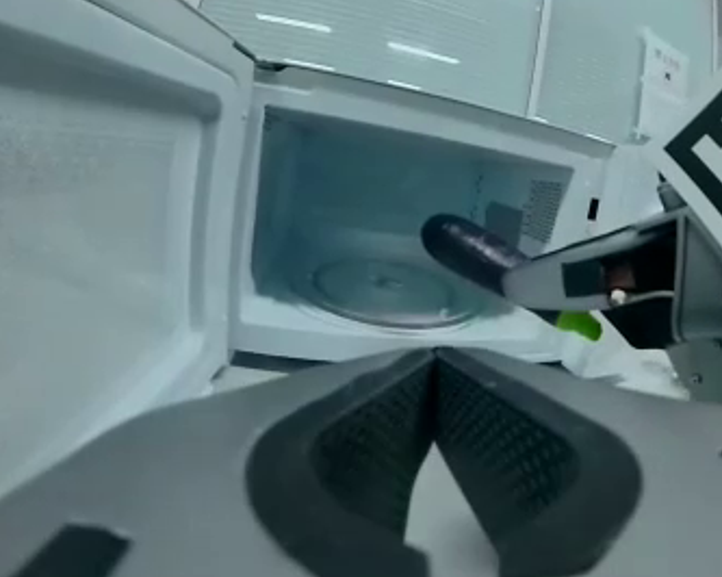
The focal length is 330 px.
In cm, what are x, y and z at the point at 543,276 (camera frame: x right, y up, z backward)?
(10.2, 0.3, -16.9)

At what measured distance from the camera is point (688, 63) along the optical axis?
76.0cm

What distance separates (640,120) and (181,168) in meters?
1.48

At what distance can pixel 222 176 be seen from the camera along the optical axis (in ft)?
0.67

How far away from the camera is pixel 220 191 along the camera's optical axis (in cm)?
20.8

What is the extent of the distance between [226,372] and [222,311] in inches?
2.65

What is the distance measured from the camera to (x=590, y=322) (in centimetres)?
17.8

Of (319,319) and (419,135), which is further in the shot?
(319,319)

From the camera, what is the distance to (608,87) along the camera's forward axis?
812 mm

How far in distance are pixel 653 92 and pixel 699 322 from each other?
1474mm

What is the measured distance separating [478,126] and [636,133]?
4.098ft

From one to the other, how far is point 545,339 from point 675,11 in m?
1.71

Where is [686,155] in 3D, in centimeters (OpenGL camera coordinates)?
(12.2, 4.3, -7.9)

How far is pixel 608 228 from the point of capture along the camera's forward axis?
0.25m

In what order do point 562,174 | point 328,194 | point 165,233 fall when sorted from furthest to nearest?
point 328,194
point 562,174
point 165,233

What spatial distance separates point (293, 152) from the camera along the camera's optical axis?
444 mm

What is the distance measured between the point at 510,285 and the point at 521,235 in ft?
0.60

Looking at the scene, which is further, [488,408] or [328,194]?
[328,194]

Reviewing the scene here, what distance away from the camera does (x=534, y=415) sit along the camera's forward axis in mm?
71

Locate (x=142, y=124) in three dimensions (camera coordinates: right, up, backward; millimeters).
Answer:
(-106, 68, -131)

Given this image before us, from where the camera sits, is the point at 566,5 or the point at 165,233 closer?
the point at 165,233

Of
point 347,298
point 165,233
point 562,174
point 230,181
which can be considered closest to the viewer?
point 165,233

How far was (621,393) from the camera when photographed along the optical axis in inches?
2.72
